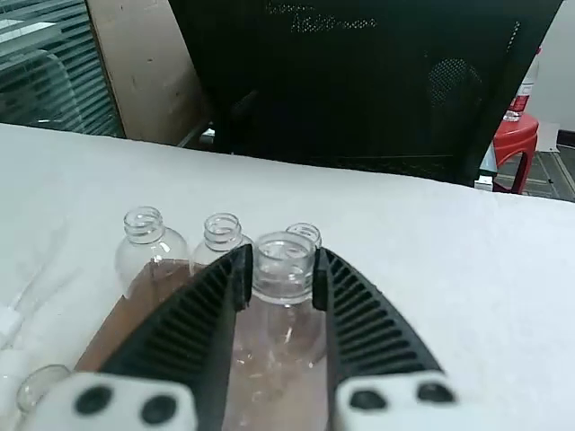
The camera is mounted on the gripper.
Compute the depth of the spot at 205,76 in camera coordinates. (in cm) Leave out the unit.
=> 57
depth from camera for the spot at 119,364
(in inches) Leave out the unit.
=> 3
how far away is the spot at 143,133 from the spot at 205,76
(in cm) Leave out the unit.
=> 71
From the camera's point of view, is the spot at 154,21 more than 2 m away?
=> no
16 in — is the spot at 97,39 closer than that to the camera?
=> no
